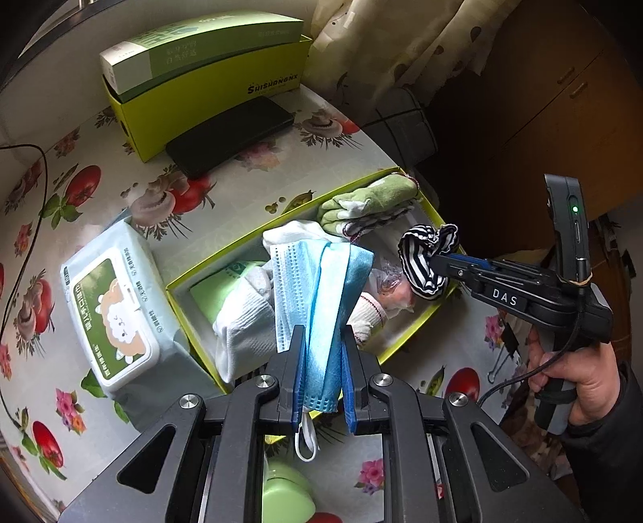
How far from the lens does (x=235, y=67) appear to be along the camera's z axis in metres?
0.213

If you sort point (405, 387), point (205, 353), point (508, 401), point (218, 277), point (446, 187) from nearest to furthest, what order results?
point (405, 387) → point (205, 353) → point (218, 277) → point (508, 401) → point (446, 187)

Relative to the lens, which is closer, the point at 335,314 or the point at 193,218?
the point at 335,314

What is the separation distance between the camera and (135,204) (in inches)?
8.49

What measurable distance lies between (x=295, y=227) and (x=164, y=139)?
213mm

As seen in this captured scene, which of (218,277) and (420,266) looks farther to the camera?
(420,266)

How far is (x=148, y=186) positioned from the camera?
0.225 meters

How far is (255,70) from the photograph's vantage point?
23.9cm

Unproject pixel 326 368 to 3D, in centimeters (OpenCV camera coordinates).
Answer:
(0.3, 4.5, 10.6)

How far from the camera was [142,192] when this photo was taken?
0.222 metres

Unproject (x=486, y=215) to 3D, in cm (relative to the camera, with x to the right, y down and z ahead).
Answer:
(67.4, -22.1, 81.9)

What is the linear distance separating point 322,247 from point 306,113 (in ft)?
0.955

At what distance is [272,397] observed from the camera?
76 mm

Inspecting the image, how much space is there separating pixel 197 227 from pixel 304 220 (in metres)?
0.111

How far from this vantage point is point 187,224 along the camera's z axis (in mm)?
226

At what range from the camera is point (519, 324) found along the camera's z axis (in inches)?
27.79

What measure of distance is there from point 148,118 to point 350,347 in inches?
11.66

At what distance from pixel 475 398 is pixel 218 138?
18.51 inches

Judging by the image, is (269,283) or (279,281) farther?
(269,283)

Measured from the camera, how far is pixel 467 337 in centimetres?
27.2

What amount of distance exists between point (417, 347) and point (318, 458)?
0.520 feet

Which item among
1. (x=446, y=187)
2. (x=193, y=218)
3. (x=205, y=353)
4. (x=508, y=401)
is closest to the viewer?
(x=205, y=353)

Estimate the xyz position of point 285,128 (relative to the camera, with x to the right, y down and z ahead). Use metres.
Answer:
(-0.047, -0.191, 0.294)
